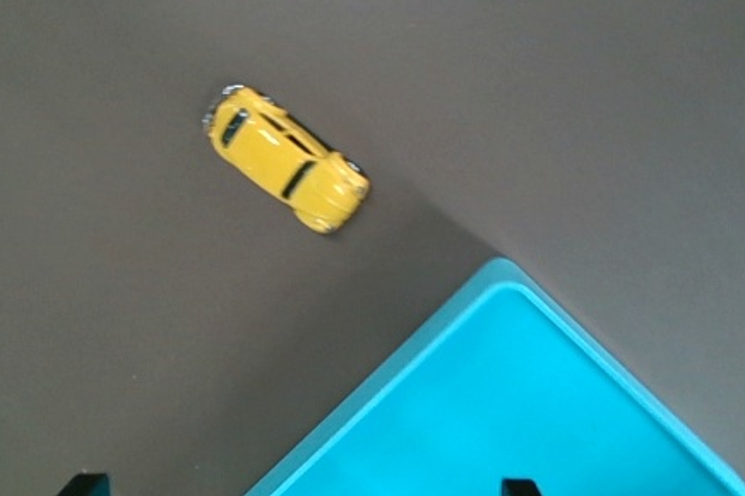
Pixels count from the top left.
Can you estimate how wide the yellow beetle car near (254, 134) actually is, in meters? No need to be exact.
0.04 m
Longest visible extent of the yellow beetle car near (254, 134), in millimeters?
106 mm.
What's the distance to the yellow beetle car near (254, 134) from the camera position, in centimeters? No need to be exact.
Roughly 38 cm.
